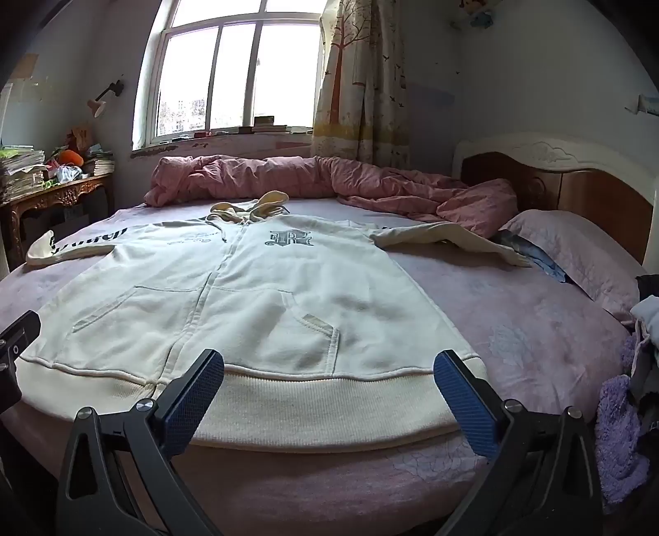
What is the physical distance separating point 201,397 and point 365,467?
121 mm

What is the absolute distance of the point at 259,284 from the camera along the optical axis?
1.194 ft

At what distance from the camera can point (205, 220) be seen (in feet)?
2.24

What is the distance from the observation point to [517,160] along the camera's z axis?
3.124 feet

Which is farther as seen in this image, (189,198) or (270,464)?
(189,198)

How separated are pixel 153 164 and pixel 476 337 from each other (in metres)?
1.80

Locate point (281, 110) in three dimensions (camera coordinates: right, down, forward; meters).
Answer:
(-0.310, -1.102, 1.383)

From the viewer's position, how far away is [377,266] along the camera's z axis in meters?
0.43

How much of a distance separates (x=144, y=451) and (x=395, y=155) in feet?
5.18

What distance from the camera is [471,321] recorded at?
0.950 feet

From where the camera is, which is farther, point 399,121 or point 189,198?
point 399,121

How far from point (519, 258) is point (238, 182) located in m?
1.14

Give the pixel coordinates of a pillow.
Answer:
(577, 256)

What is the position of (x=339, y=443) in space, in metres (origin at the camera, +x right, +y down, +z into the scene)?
(0.007, 0.111, 0.143)

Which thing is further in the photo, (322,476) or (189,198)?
(189,198)

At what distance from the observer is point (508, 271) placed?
49.6 centimetres

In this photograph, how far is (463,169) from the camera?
1.40 m

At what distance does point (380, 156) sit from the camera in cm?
131.3
